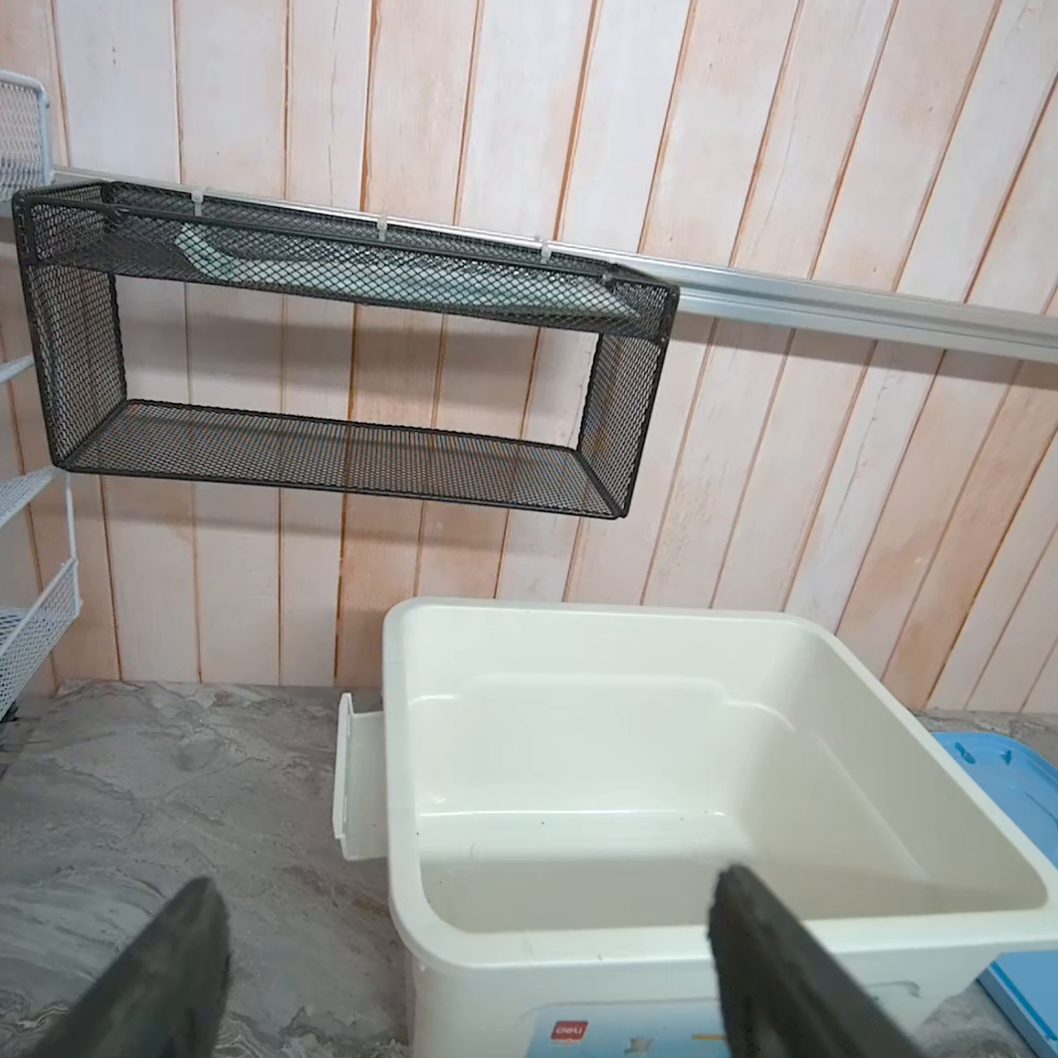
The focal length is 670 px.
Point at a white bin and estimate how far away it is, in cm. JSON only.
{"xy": [601, 752], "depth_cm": 51.4}
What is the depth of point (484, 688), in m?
0.478
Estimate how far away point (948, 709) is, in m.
0.729
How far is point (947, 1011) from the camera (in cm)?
44.0
